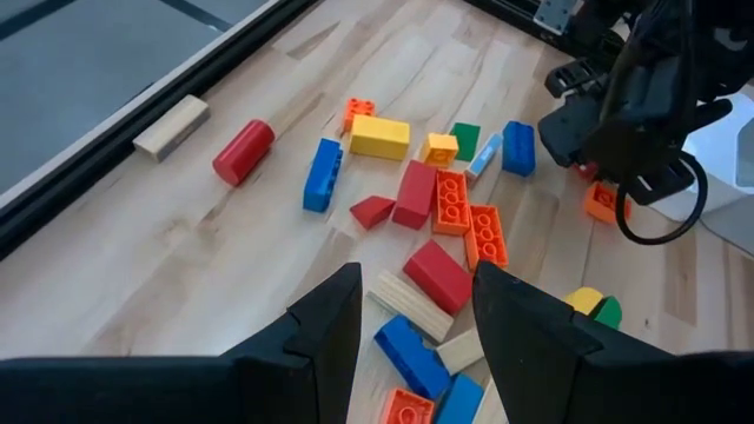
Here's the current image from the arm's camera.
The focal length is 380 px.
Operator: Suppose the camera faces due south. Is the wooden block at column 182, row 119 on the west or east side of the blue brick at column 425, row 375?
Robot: east
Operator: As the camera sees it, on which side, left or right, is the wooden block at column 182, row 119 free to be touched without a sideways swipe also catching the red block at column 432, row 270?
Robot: left
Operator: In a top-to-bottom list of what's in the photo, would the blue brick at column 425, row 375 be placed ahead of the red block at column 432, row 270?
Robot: no
